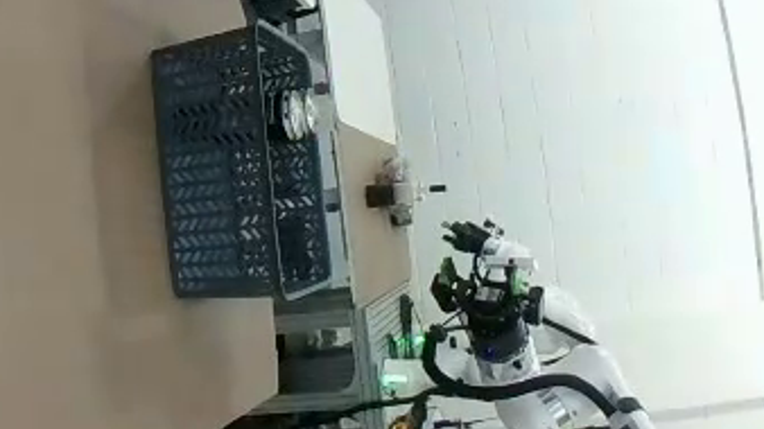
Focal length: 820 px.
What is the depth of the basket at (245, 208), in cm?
86.4
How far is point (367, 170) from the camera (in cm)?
308.7
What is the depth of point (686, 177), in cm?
381.1
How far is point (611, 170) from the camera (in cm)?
394.4
